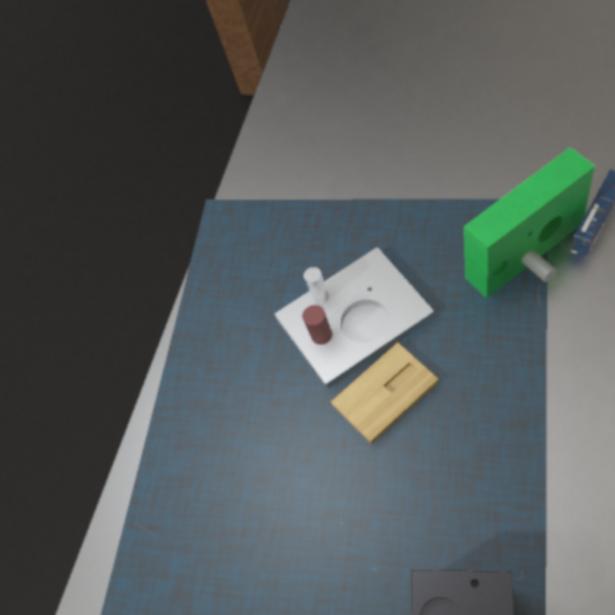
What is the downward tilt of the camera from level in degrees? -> 57
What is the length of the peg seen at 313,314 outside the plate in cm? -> 3.8
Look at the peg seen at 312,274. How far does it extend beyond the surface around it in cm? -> 4.0
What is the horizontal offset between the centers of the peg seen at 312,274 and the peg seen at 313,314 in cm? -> 4.1
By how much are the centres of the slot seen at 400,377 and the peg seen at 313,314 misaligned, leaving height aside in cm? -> 8.6
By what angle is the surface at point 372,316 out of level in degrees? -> 0
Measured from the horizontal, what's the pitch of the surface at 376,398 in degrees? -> 0
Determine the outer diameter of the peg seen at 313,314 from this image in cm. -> 2.1
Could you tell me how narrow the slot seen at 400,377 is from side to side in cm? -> 1.1
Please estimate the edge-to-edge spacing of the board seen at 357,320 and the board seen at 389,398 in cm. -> 0.5
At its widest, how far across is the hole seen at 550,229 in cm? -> 2.9
